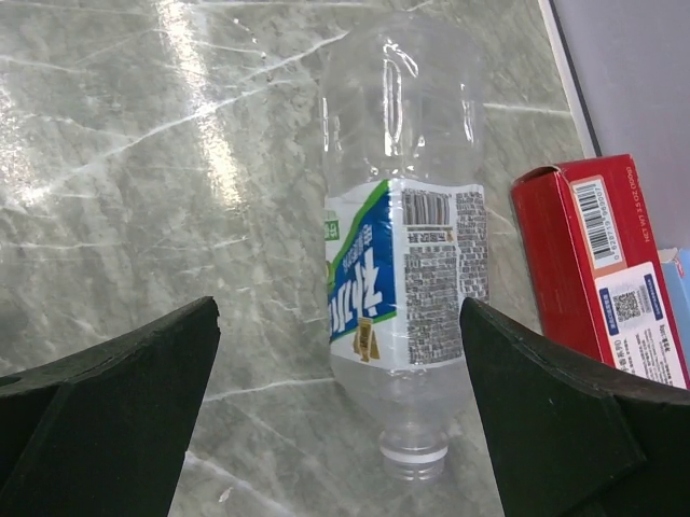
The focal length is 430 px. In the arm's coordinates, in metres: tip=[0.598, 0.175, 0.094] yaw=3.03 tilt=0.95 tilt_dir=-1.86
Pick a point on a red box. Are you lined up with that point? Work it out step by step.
Red box: at (597, 277)
Where the gripper would land if it went straight down: (310, 298)
Offset right in the picture ≈ 0.137 m
Offset up in the picture ≈ 0.011 m
Picture right, in the arm's axes = (cos(yaw), sin(yaw)) = (cos(3.03), sin(3.03)) = (-0.994, 0.111)
Picture up, in the arm's axes = (-sin(yaw), cos(yaw)) = (-0.111, -0.994)
Move = offset right × picture right + offset up × picture up = 0.137 × (-0.994, 0.111) + 0.011 × (-0.111, -0.994) = (-0.137, 0.004) m
Goal = tip + move = (0.598, 0.175) + (-0.137, 0.004) = (0.461, 0.179) m
Length of the move = √((-0.137)² + 0.004²) = 0.137 m
Lined up (within 0.02 m)? 0.137 ≥ 0.02, so no
